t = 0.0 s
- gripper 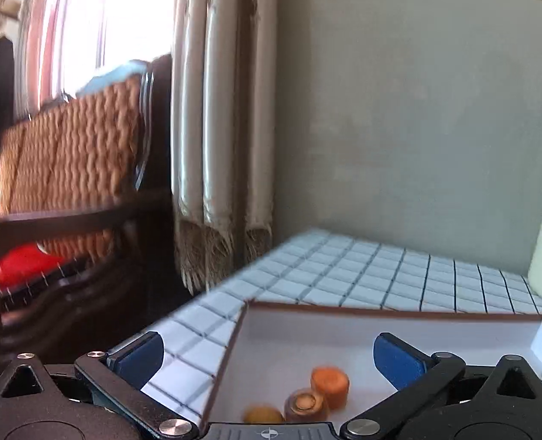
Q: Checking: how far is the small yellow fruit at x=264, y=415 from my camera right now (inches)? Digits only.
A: 7.0
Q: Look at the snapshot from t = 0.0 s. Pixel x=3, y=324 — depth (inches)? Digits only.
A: 16.4
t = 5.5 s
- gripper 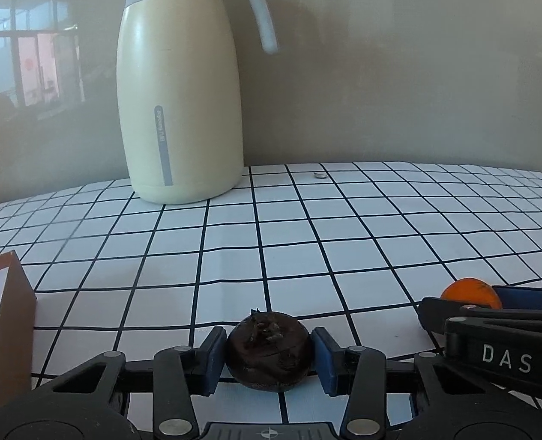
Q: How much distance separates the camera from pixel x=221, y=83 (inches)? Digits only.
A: 11.5
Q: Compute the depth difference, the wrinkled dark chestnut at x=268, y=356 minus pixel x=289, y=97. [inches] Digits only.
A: -11.0
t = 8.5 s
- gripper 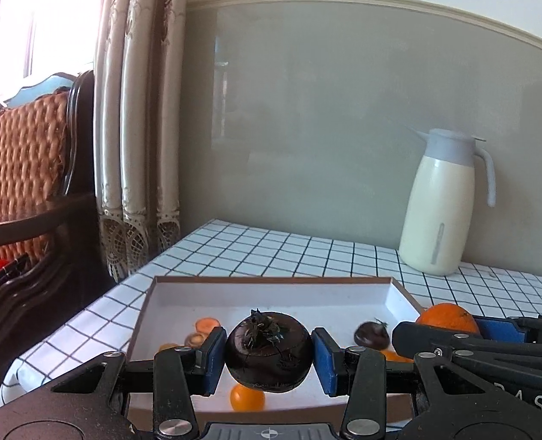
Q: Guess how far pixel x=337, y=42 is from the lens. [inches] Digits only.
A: 23.9
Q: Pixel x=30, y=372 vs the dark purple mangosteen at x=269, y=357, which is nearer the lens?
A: dark purple mangosteen at x=269, y=357
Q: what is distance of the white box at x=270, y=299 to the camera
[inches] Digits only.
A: 16.4
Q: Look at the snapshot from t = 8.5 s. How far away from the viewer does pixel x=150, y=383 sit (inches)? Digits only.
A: 3.3
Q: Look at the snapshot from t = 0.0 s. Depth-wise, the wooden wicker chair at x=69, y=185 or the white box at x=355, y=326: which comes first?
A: white box
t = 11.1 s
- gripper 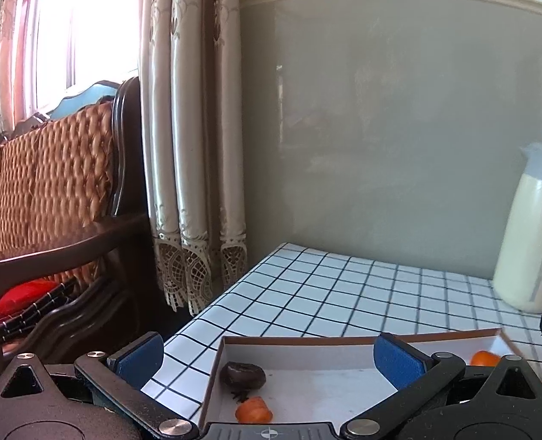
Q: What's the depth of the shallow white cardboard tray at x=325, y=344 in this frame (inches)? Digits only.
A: 12.1
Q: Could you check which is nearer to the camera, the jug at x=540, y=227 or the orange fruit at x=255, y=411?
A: orange fruit
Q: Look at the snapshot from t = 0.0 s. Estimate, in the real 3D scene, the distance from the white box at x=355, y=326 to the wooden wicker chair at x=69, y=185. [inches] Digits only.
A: 34.2
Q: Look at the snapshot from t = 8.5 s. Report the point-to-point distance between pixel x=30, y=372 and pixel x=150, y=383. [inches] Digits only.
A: 11.8
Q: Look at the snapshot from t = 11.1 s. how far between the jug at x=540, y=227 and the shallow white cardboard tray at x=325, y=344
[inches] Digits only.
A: 14.9
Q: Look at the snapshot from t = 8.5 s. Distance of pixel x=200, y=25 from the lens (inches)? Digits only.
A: 26.3
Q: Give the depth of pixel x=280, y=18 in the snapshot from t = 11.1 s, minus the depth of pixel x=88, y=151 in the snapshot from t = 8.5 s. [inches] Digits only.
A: -4.8
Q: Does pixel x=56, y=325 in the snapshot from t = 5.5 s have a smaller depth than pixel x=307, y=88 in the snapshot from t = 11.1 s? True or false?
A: true
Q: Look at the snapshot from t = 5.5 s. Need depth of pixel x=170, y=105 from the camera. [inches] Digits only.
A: 10.7
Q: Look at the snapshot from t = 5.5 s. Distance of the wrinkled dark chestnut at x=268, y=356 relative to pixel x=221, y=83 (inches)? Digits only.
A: 10.3
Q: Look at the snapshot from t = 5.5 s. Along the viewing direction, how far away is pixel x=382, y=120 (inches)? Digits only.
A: 16.7
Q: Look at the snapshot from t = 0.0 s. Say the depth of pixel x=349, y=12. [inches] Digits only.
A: 20.8
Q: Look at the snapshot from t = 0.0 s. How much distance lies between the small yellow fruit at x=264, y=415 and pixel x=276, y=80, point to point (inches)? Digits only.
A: 24.4
